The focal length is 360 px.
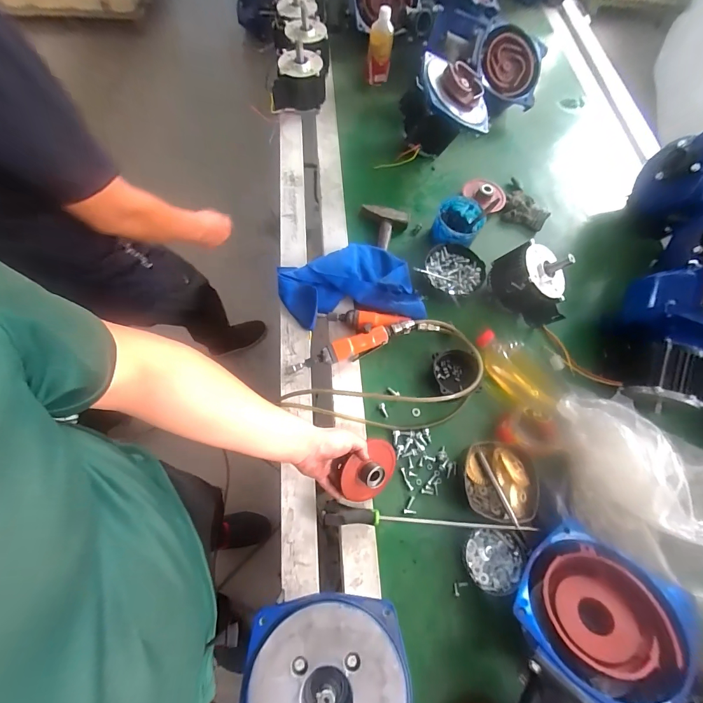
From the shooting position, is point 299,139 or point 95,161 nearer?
point 95,161

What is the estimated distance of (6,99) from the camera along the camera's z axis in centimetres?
38.6

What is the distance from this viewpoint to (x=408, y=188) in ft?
3.24

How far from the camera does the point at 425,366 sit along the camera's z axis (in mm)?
755

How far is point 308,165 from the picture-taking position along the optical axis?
1.47 meters

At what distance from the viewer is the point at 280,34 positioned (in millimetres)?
1067

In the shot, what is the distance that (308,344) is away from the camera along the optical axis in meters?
0.77

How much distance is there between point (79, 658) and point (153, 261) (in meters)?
0.70

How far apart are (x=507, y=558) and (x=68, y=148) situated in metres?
0.92

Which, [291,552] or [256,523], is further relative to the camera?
[256,523]

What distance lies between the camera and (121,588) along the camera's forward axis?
0.28 meters

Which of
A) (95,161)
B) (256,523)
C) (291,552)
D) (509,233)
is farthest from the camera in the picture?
(256,523)

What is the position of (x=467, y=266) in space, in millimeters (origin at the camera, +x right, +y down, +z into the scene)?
(272, -199, 844)

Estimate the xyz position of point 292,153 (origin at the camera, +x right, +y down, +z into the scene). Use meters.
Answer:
(-0.168, -0.571, 1.028)

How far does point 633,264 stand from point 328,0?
126.8 cm

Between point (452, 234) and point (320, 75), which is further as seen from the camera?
point (320, 75)

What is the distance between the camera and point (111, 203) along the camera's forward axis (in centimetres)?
54.4

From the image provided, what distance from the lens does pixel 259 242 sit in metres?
1.63

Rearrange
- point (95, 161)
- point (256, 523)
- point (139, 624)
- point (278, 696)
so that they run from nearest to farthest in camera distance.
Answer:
point (139, 624), point (278, 696), point (95, 161), point (256, 523)

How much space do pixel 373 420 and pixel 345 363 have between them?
5.29 inches

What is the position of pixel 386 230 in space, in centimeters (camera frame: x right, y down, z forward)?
(8.5, -29.6, 87.6)

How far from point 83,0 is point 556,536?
3059 mm

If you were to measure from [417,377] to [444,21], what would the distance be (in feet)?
3.43
